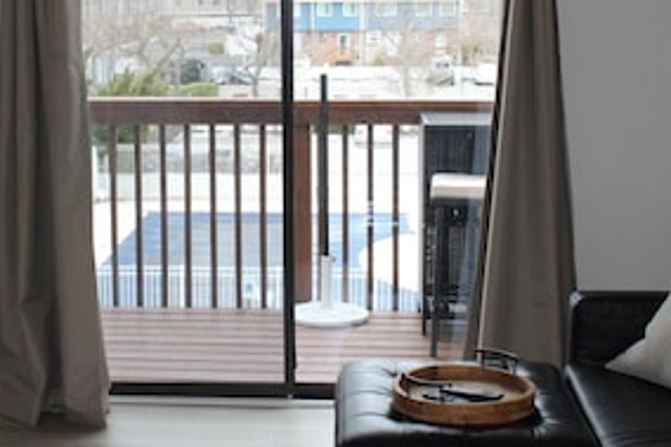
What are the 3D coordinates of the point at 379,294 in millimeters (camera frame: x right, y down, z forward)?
(172, 283, 5321)

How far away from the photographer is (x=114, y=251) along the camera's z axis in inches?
210

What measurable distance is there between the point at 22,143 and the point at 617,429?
2352 millimetres

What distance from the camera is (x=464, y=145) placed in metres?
5.10

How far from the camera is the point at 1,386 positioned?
495cm

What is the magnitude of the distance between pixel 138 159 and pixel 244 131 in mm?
448

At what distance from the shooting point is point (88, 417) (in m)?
4.84

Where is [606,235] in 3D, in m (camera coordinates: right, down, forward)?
(1.00, 0.04, 4.99)

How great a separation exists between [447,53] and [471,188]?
530mm

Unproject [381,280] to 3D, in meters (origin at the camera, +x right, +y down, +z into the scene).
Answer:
(0.18, 0.23, 5.31)

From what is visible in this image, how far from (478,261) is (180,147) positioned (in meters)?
1.25

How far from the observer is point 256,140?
5.11 metres

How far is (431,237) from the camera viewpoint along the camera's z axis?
5.23 metres

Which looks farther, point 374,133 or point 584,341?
point 374,133

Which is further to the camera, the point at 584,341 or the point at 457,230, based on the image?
the point at 457,230

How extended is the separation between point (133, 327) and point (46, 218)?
72 cm

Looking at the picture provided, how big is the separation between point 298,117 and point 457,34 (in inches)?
26.6

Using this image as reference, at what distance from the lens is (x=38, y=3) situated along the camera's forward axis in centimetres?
467

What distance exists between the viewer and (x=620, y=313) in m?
4.23

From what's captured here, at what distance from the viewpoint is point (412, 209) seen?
5.25 metres
